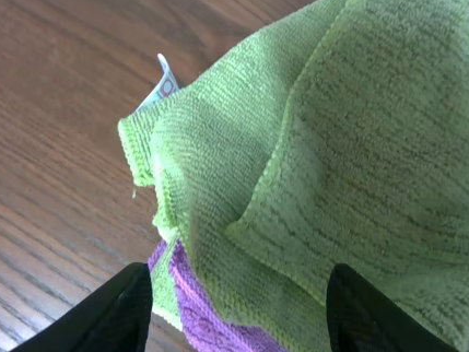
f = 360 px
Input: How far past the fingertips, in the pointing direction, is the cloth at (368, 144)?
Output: around 48 millimeters
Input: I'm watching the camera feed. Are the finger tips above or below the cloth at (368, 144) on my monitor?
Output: below
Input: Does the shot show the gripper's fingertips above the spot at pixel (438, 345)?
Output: yes
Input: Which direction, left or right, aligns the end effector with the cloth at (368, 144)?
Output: right
